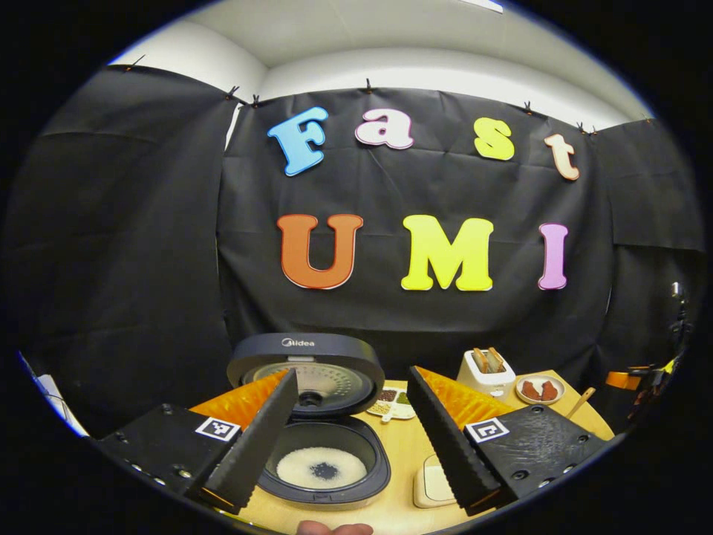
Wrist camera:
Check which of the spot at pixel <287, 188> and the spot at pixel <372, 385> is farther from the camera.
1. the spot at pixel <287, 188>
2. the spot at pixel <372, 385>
1
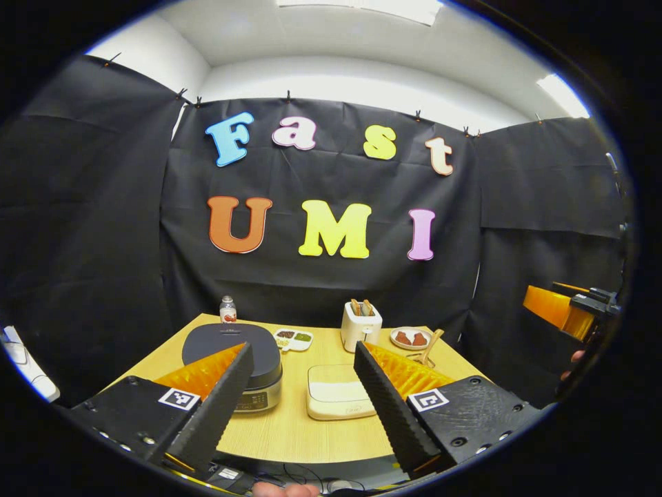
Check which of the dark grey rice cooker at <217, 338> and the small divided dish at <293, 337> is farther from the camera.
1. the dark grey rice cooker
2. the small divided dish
2
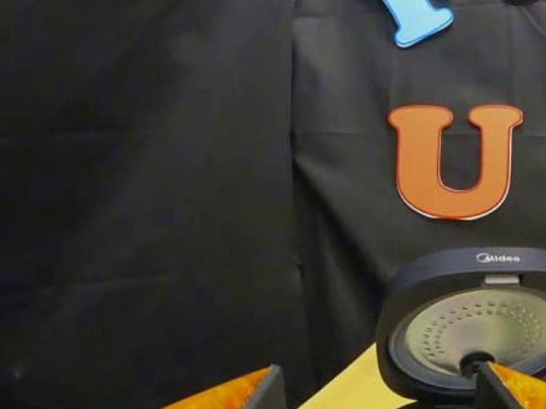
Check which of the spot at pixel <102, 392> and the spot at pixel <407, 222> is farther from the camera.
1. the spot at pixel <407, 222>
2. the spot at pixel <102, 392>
1
